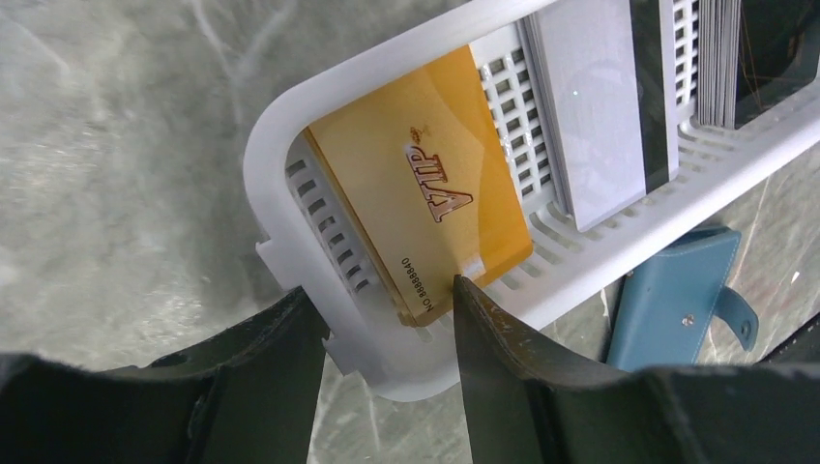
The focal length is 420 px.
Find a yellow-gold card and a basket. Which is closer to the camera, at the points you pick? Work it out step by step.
Yellow-gold card: at (408, 147), depth: about 12.9 cm
Basket: at (311, 250), depth: about 10.6 cm
Compare the depths: 10.6 < 12.9
Answer: basket
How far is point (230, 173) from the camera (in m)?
0.128
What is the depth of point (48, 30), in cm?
10.0
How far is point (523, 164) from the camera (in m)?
0.155
